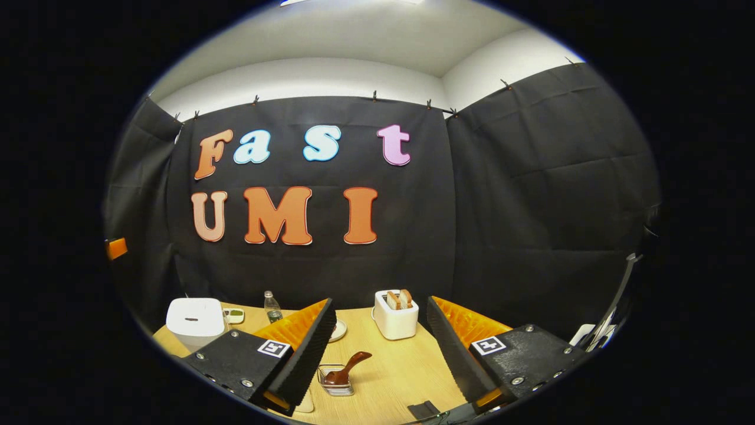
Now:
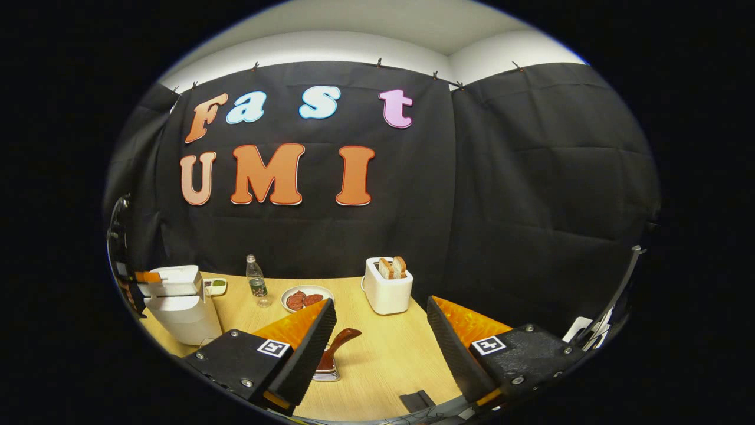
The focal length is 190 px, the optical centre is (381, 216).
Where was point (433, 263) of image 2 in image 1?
[441, 291]
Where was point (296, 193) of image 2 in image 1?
[306, 234]
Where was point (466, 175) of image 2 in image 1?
[465, 205]
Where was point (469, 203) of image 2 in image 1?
[470, 233]
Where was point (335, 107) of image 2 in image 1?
[337, 148]
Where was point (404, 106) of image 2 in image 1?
[402, 142]
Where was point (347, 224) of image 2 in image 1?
[356, 260]
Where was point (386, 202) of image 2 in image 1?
[391, 239]
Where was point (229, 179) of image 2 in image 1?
[242, 219]
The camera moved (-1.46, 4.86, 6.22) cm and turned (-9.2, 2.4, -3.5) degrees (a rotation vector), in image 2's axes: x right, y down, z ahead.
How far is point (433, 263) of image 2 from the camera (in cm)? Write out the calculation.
In image 1: (441, 291)
Lens distortion: too large to triangulate
Depth ≈ 102.2 cm
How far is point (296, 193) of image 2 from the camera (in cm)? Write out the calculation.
In image 1: (306, 234)
Lens distortion: small
Without the rotation = (306, 234) rotated by (9.2, -2.4, 3.5) degrees = (297, 199)
Disparity in y = 199 - 193 = 6 px, too small to triangulate
Depth ≈ 77.3 cm
